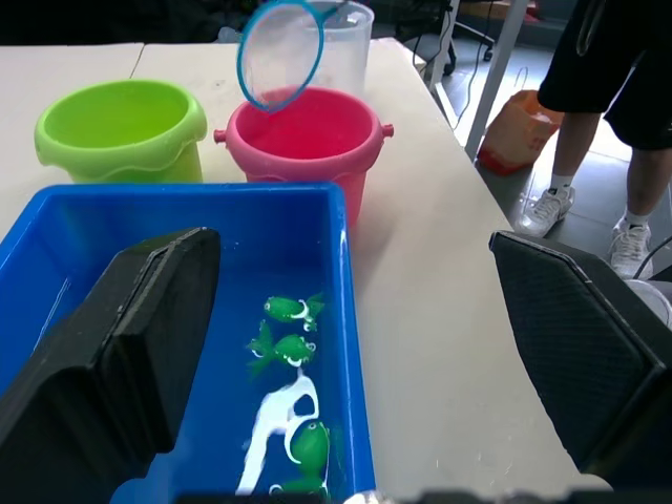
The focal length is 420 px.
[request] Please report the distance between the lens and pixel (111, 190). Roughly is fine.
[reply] about 27 centimeters
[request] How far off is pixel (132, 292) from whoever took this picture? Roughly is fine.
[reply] about 6 centimeters
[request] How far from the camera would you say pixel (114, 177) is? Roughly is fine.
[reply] about 30 centimeters
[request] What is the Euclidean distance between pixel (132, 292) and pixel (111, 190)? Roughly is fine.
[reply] about 24 centimeters
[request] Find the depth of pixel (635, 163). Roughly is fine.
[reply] about 109 centimeters
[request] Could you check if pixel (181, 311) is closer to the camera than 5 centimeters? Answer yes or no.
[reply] no
